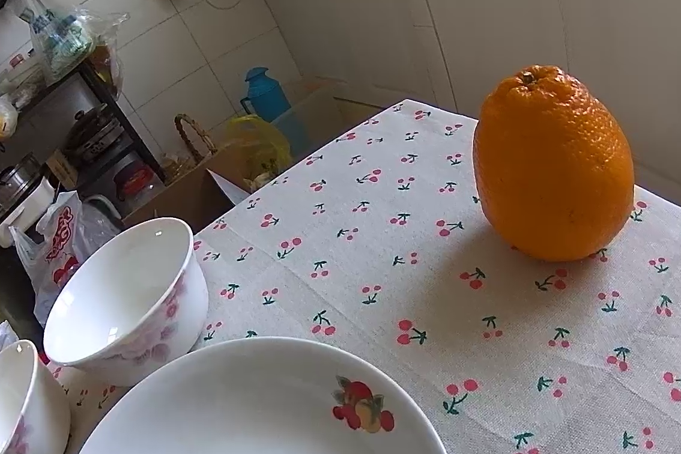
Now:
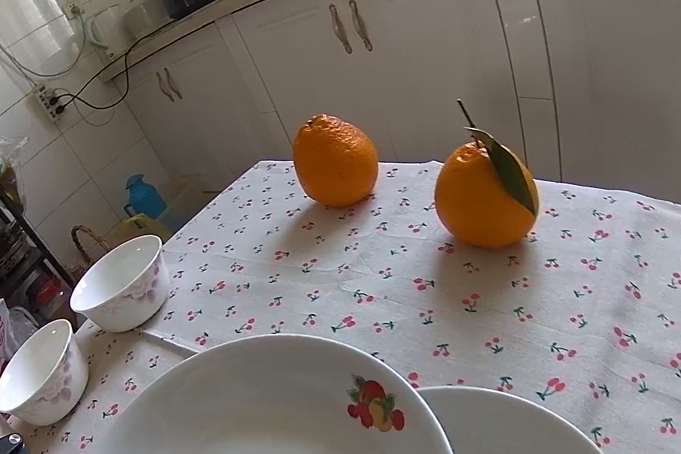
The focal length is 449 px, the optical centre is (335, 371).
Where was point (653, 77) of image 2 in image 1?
out of view
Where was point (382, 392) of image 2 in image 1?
moved
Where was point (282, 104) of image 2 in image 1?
[443, 20]
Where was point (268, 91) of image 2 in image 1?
[428, 2]
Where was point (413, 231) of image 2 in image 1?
[671, 394]
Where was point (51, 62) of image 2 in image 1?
out of view
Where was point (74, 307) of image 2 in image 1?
[48, 336]
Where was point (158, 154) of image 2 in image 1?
[289, 48]
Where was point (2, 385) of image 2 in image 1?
out of view
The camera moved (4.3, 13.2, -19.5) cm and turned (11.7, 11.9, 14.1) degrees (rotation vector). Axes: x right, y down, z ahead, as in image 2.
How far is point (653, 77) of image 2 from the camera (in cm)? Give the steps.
In image 1: out of view, so can't triangulate
Depth by eye ≈ 54.5 cm
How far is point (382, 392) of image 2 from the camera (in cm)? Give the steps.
In image 1: it moved, so can't triangulate
Depth by eye ≈ 15.3 cm
